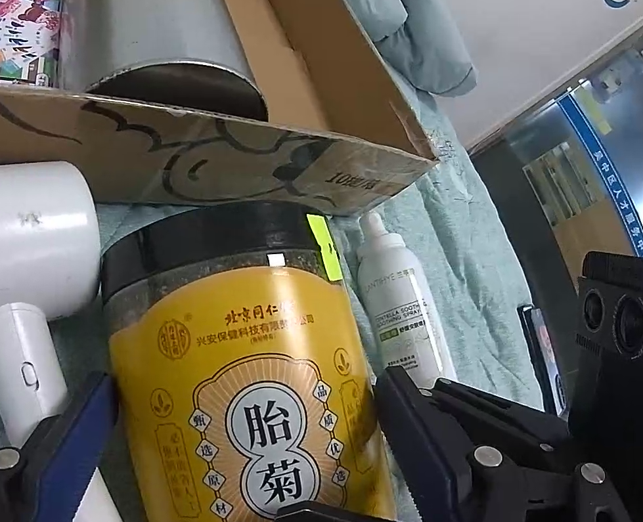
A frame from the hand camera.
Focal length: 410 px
1. From where this photo was taken, how far away is pixel column 558, row 327?
211.6 centimetres
2. What's the depth of pixel column 511, row 378 in this frame?
39.3 centimetres
3. Determine whether pixel column 531, row 152 is positioned at a distance of less than 440 centimetres from the camera. Reply YES or NO.
YES
4. please estimate depth for pixel column 309, row 78
33.7 centimetres
